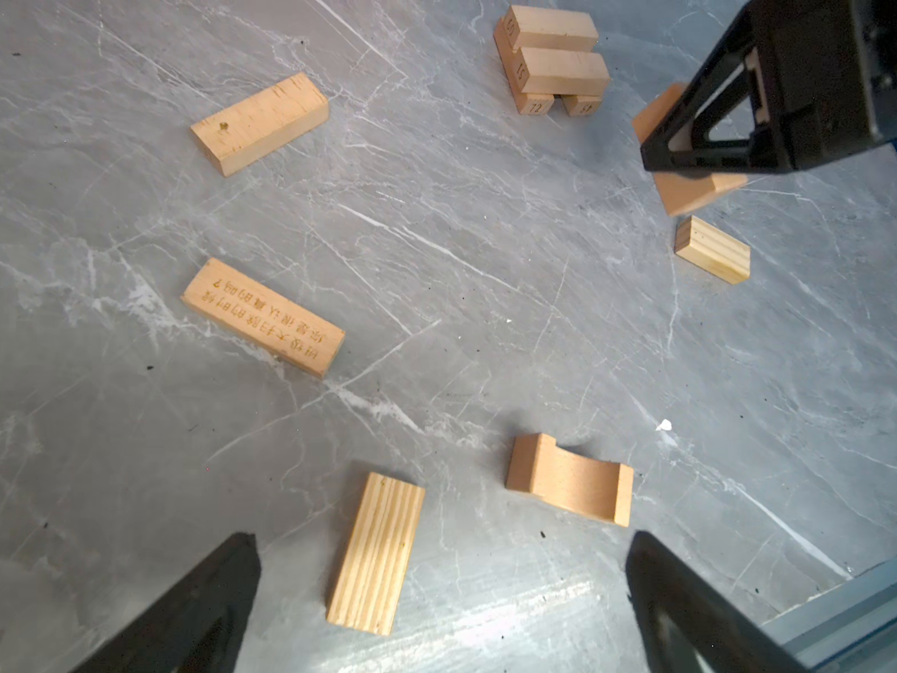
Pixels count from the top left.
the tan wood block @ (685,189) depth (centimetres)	21.4
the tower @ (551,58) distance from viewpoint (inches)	11.2
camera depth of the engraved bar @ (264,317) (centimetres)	19.2
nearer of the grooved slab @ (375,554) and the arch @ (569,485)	grooved slab
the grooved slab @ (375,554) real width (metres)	0.030
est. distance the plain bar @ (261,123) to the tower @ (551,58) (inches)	8.3
